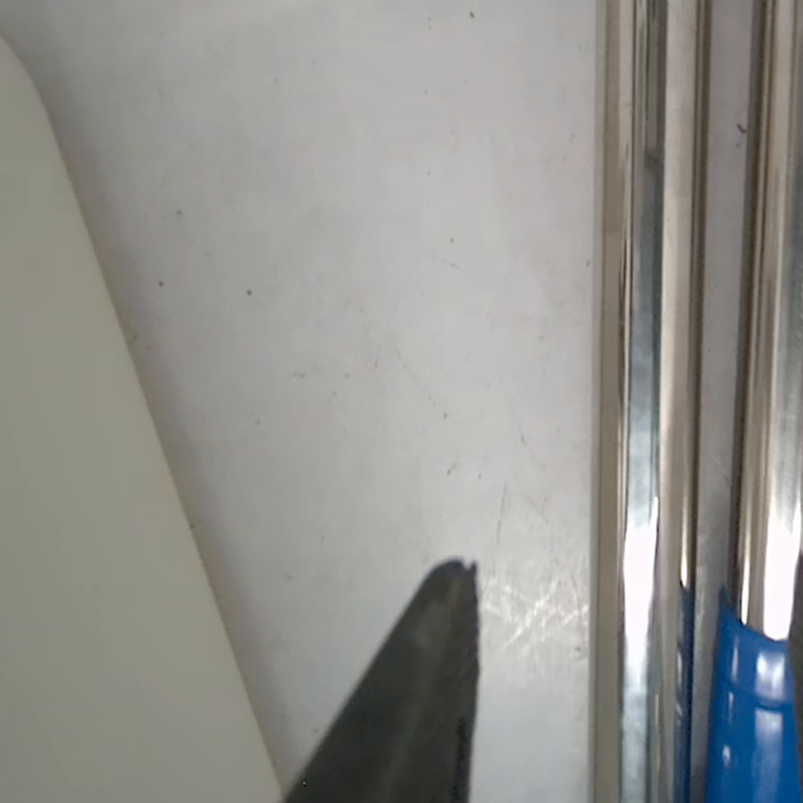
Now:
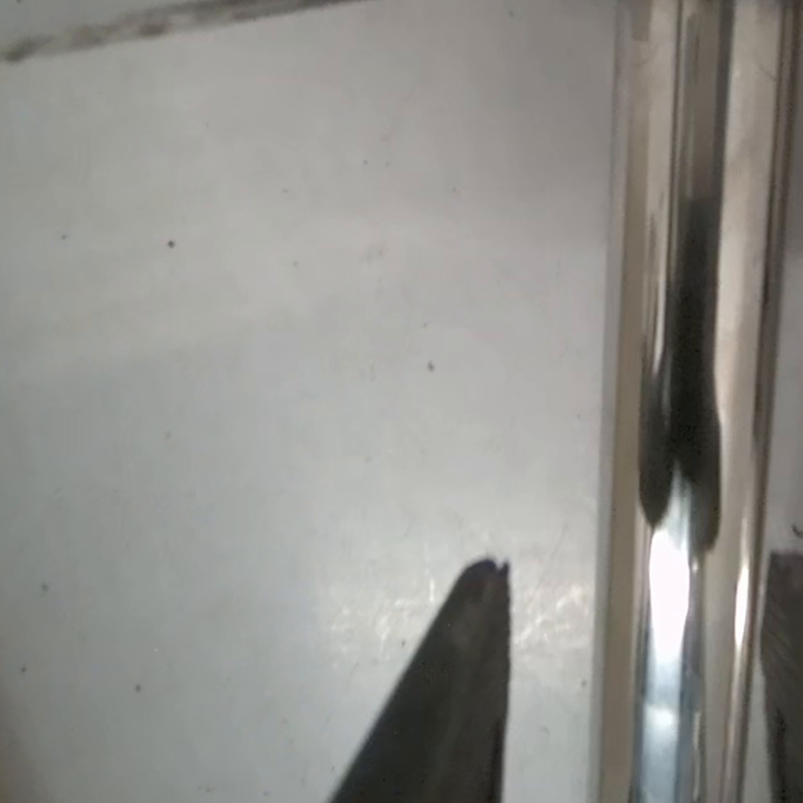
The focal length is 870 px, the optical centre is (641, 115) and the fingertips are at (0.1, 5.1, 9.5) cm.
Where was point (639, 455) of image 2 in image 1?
[621, 66]
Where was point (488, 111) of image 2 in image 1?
out of view
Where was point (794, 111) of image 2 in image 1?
out of view
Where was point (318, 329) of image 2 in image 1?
out of view
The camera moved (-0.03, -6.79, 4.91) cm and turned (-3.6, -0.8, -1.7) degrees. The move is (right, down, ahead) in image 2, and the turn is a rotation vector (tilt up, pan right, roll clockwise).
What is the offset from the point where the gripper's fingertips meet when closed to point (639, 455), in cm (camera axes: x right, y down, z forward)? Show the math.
In image 1: (621, 66)
Lens distortion: small
Corrected for the turn = (621, 66) rotated by (3.6, 0.8, 1.7) degrees = (635, 11)
Disparity in y = 11 − 455 = -444 px
Pixels from centre = 11 − 115 = -104 px
Depth = (focal length × move down − pixels from centre × move ahead) / disparity = (870 × (-6.79) − (-104) × 4.91) / (-444) = (-5907.3 − (-510.64)) / (-444) = -5396.66 / (-444) = 12.2 cm
Right of the camera ≈ 0.0 cm
Down from the camera ≈ 4.4 cm
Offset = (right, down, depth) − fingertips = (0.0, 4.4, 12.2) − (0.1, 5.1, 9.5) = (-0.1, -0.7, 2.7) cm
Between the fingers? no
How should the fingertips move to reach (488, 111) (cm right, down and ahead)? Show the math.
In image 1: out of view, so can't triangulate
Depth ≈ 12.6 cm
Right of the camera = (x − centre x) × depth / focal length = (488 − 641) × 12.6 / 870 = -2.2 cm
Down from the camera = (y − centre y) × depth / focal length = (111 − 115) × 12.6 / 870 = -0.1 cm
Offset = (right, down, depth) − fingertips = (-2.2, -0.1, 12.6) − (0.1, 5.1, 9.5) = (-2.3, -5.2, 3.1) cm
Between the fingers? no
